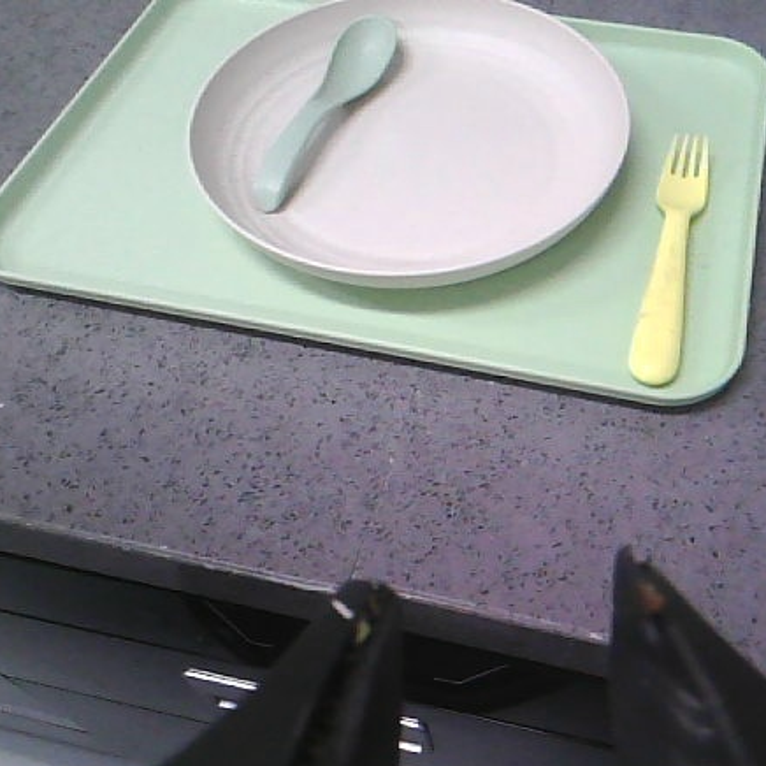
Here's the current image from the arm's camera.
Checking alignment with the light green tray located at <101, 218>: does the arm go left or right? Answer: My answer: left.
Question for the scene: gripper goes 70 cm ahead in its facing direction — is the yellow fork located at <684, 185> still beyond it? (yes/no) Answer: no
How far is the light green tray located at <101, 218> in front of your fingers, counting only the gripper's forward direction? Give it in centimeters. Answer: Around 35.1 cm to go.
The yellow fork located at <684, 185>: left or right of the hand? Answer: I'm going with right.
